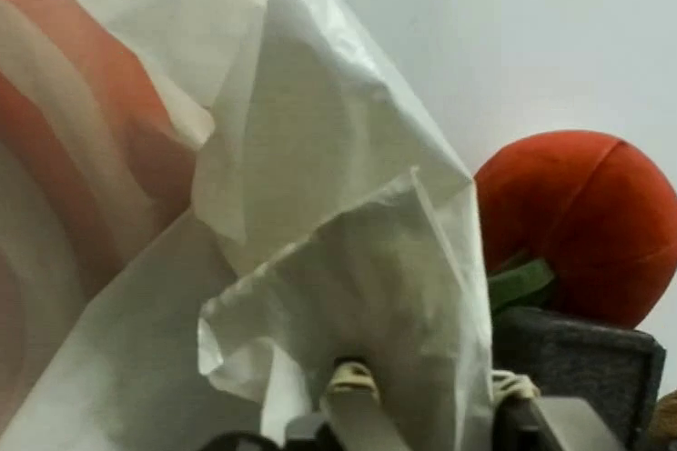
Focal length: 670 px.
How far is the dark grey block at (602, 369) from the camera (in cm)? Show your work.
Real size ≈ 5.7 cm
Opposite edges: (507, 310), (655, 402)
Size in pixels = √((655 - 507)² + (402 - 310)²) = 174 px
Distance from the camera = focal length × real size / size in pixels = 670 × 5.7 / 174 = 21.9 cm
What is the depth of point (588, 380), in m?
0.21
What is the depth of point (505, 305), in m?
0.22
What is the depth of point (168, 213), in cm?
22.6
